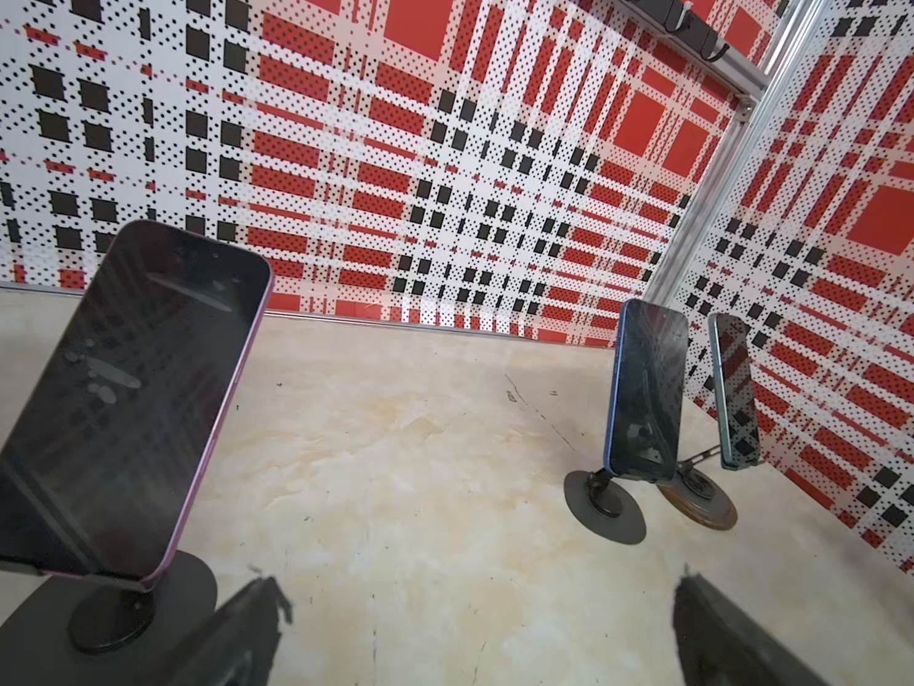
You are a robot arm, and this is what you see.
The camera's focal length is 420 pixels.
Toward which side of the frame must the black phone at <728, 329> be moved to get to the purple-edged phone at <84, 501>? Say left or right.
left
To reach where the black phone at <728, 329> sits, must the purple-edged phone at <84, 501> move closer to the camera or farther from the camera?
farther
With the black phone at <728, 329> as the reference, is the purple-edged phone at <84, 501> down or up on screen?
down
